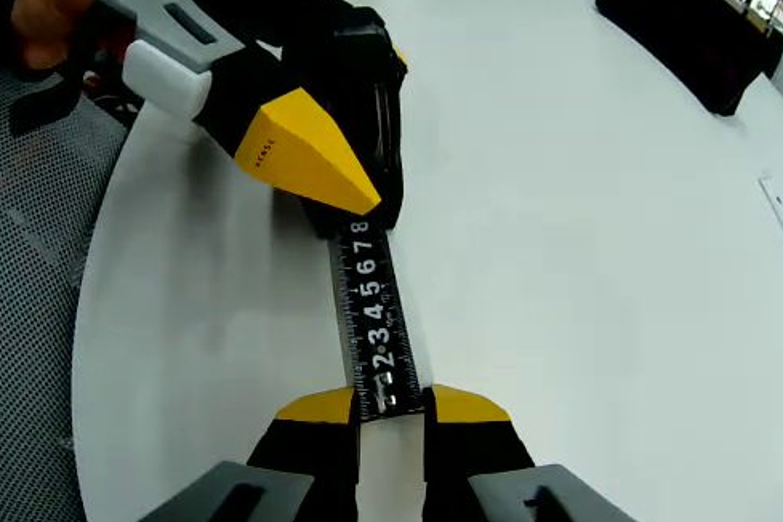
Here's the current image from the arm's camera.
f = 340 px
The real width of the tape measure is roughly 2.3 cm.
